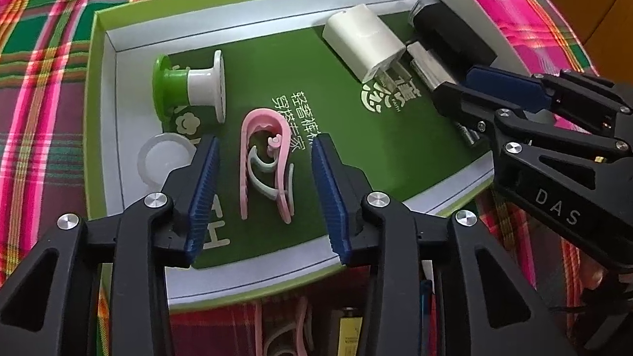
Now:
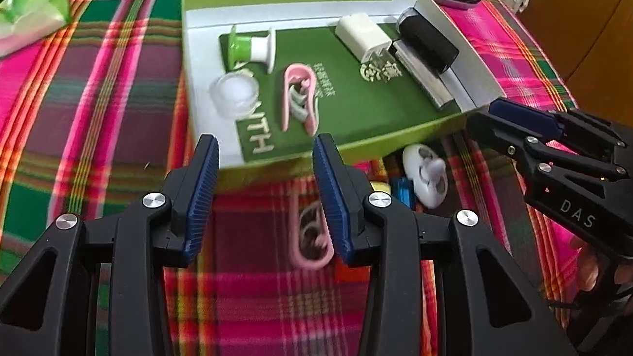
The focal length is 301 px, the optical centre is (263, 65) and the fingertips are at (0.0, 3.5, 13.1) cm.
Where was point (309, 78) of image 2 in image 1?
[279, 131]
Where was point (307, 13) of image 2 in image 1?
[284, 10]
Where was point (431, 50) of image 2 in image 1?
[459, 54]
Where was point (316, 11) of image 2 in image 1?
[297, 6]
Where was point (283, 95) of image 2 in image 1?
[240, 163]
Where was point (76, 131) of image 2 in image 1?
[0, 208]
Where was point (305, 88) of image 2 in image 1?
[274, 150]
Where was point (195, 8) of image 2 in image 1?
[121, 25]
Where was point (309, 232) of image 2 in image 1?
out of view
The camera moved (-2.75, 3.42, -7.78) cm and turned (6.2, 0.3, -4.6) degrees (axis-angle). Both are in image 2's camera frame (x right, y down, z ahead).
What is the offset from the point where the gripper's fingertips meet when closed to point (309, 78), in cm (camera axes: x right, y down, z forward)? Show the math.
In image 1: (279, 131)
Lens distortion: small
With the camera's turn undone = (279, 131) rotated by (-6.2, -0.3, 4.6) degrees = (271, 167)
Parallax in y = 167 - 78 = 89 px
Pixels from centre = 167 - 65 = 102 px
Depth = (focal length * move down - pixels from centre * move ahead) / parallax = (301 * 3.42 - 102 * (-7.78)) / 89 = (1029.42 - (-793.56)) / 89 = 1822.98 / 89 = 20.5 cm
Right of the camera = (x - centre x) * depth / focal length = (309 - 263) * 20.5 / 301 = 3.1 cm
Down from the camera = (y - centre y) * depth / focal length = (78 - 65) * 20.5 / 301 = 0.9 cm
Offset = (right, down, depth) - fingertips = (3.1, 0.9, 20.5) - (0.0, 3.5, 13.1) = (3.1, -2.6, 7.4) cm
If I closed now, would that point be between the fingertips? no
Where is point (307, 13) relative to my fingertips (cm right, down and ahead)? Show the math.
In image 1: (284, 10)
Lens distortion: small
With the camera's turn undone = (284, 10) rotated by (-6.2, -0.3, 4.6) degrees = (285, 45)
Parallax in y = 45 - 13 = 32 px
Pixels from centre = 45 - 65 = -20 px
Depth = (focal length * move down - pixels from centre * move ahead) / parallax = (301 * 3.42 - (-20) * (-7.78)) / 32 = (1029.42 - 155.6) / 32 = 873.82 / 32 = 27.3 cm
Right of the camera = (x - centre x) * depth / focal length = (307 - 263) * 27.3 / 301 = 4.0 cm
Down from the camera = (y - centre y) * depth / focal length = (13 - 65) * 27.3 / 301 = -4.7 cm
Offset = (right, down, depth) - fingertips = (4.0, -4.7, 27.3) - (0.0, 3.5, 13.1) = (4.0, -8.2, 14.2) cm
If I closed now, would that point be between the fingertips? no
